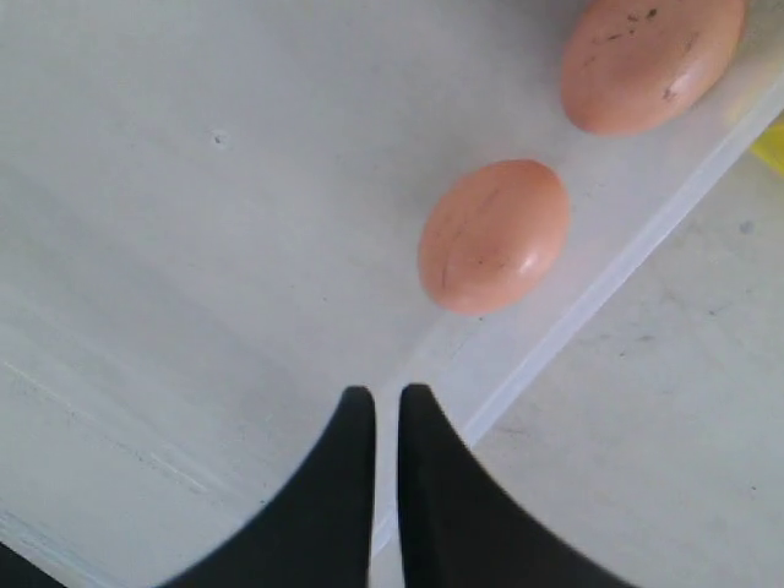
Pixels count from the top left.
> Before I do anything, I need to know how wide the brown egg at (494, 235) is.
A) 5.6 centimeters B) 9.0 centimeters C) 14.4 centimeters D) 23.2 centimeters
A) 5.6 centimeters
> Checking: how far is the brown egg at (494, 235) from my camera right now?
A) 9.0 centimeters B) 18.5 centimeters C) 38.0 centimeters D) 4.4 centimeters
B) 18.5 centimeters
